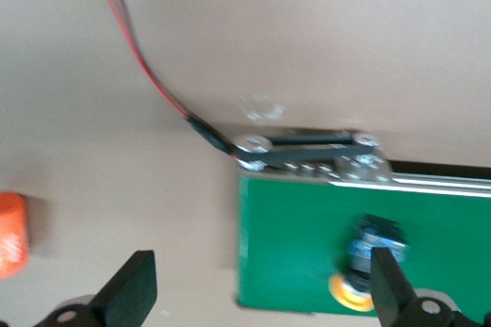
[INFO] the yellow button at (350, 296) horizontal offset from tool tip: Right 6.7 cm
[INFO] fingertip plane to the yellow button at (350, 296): 16.5 cm
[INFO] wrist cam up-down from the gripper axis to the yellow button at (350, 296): Down 11.8 cm
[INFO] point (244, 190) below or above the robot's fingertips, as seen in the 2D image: Above
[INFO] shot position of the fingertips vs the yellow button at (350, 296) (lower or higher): Higher
